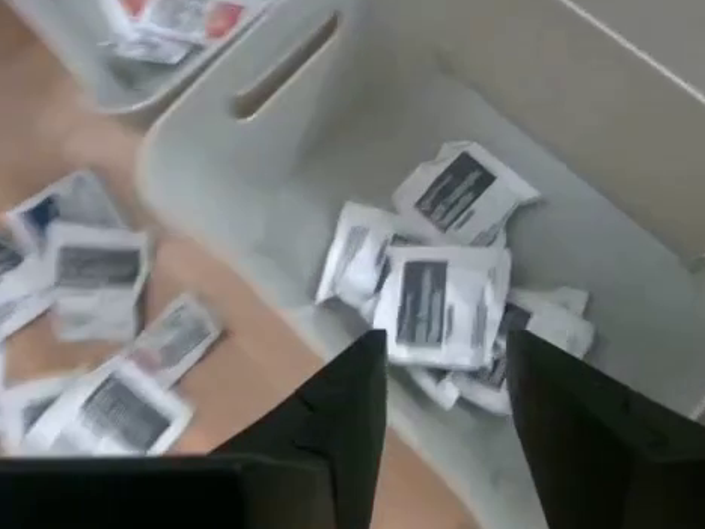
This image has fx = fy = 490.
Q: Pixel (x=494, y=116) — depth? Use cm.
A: About 22 cm.
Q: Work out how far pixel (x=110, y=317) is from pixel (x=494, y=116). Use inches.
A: Approximately 8 in.
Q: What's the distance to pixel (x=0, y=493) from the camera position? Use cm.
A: Depth: 4 cm.
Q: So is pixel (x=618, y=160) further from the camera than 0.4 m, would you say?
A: no
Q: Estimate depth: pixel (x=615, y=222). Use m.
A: The depth is 0.20 m.
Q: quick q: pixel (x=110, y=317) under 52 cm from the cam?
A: yes
